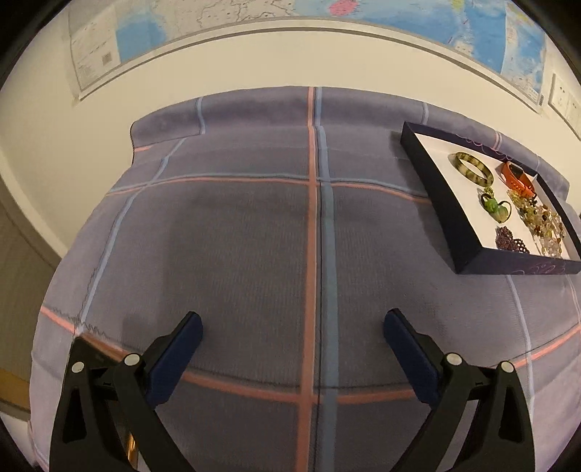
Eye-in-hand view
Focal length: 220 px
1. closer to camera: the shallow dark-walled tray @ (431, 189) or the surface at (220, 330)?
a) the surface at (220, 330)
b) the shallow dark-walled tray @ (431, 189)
a) the surface at (220, 330)
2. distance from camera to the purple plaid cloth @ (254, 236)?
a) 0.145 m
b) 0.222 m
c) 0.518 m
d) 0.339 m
a) 0.145 m
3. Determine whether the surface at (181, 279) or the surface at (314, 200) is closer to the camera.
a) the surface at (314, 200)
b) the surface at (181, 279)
b) the surface at (181, 279)
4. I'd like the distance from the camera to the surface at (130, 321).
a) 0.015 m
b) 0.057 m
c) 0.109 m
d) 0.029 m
c) 0.109 m
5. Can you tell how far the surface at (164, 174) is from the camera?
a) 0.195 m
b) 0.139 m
a) 0.195 m
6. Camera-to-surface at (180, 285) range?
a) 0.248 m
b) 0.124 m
b) 0.124 m
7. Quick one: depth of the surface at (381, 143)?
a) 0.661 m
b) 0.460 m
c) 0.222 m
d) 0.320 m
c) 0.222 m
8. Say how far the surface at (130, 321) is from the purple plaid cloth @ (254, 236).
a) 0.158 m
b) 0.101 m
b) 0.101 m
